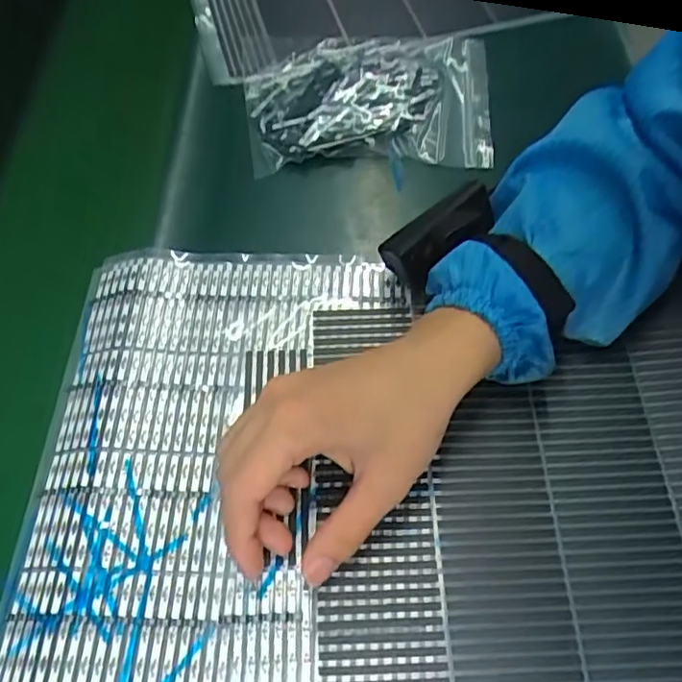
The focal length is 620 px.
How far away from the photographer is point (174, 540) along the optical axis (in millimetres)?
325

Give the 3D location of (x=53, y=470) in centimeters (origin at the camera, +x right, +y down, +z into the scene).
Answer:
(-16.2, 7.3, 35.1)

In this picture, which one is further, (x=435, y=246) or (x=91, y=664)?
(x=435, y=246)

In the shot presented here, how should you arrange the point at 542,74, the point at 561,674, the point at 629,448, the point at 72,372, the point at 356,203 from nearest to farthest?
the point at 561,674 → the point at 629,448 → the point at 72,372 → the point at 356,203 → the point at 542,74

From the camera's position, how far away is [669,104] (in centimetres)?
33.6

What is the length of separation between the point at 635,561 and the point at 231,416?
0.227m

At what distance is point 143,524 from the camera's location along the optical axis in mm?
328

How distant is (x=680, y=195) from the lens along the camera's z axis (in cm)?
34.1

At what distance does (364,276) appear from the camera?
0.399m

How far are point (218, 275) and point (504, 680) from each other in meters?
0.279

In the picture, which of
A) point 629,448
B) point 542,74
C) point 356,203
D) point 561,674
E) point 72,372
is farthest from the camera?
point 542,74

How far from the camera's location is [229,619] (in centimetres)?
30.5

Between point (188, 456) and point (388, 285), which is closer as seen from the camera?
point (188, 456)

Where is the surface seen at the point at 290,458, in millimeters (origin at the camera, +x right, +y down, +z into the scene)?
(-23, 53, 282)

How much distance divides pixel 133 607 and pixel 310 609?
88 mm

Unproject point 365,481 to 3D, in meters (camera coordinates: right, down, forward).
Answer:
(0.012, 0.067, 0.296)

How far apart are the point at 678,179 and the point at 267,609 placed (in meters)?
0.312

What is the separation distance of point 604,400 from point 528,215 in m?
0.115

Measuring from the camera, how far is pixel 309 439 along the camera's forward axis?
281 mm

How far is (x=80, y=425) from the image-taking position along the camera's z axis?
1.167ft

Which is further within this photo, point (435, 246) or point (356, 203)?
point (356, 203)

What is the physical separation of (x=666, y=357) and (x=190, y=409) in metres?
0.282

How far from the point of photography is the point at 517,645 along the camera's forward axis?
299 millimetres
